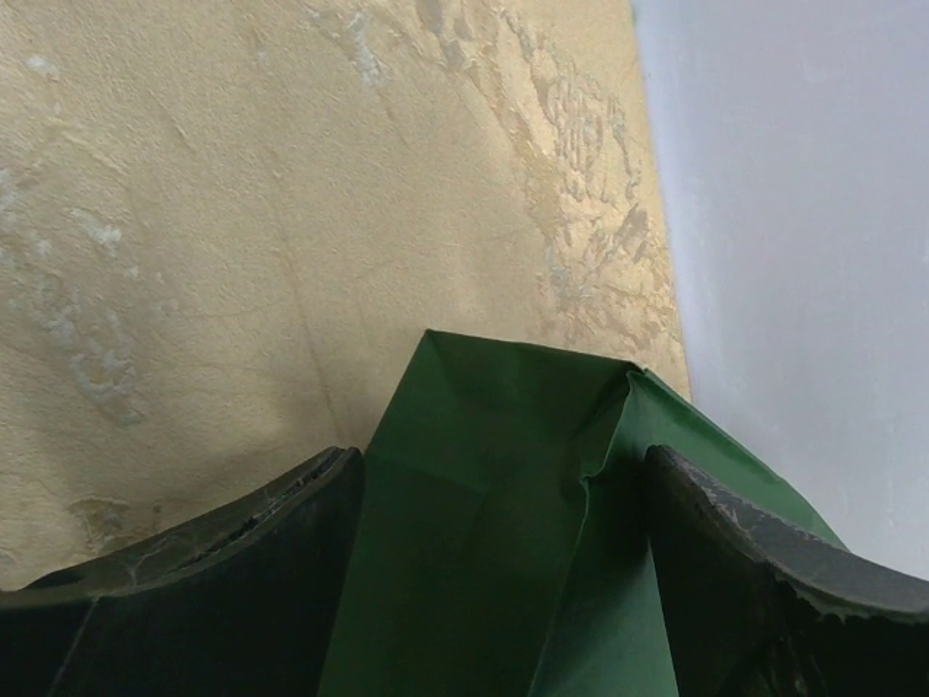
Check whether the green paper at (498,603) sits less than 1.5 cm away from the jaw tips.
no
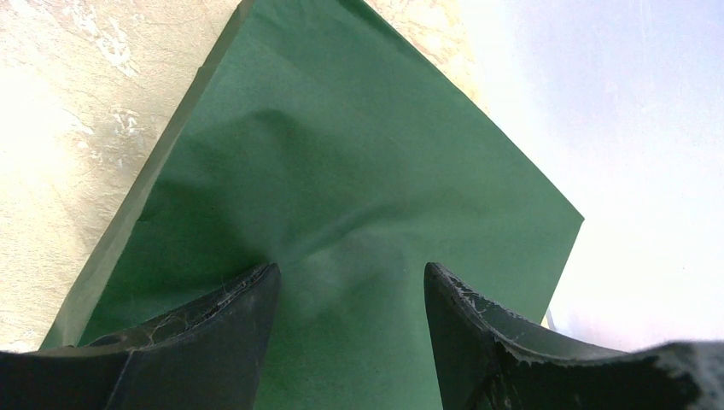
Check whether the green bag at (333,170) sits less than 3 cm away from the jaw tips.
no
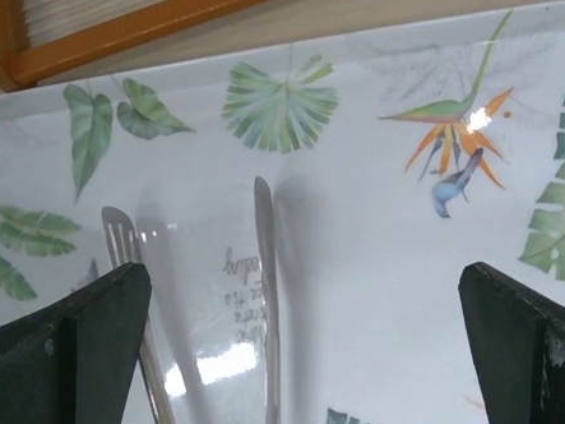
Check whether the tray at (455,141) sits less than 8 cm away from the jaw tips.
no
